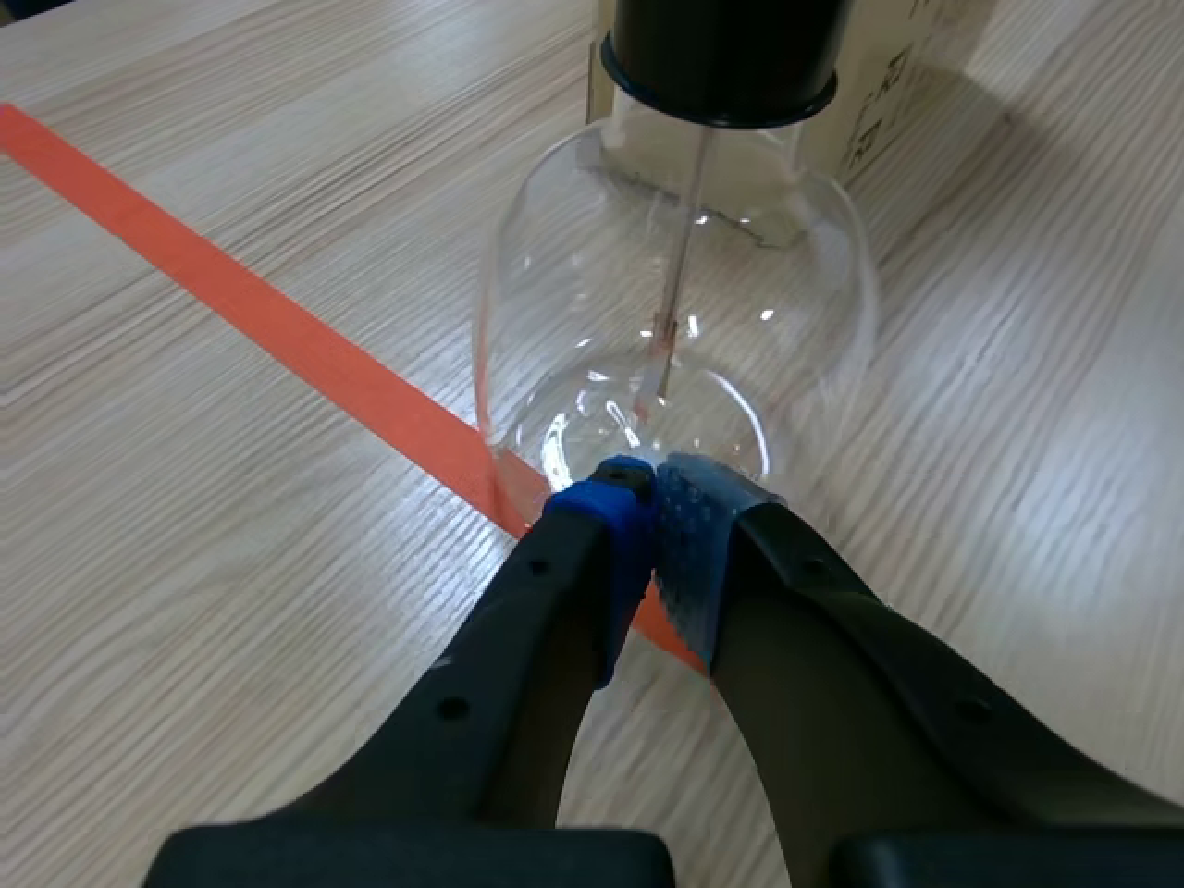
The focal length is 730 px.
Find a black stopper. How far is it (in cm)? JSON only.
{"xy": [716, 63], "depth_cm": 10.7}
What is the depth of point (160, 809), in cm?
15.8
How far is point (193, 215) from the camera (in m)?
0.264
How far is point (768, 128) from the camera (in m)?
0.117
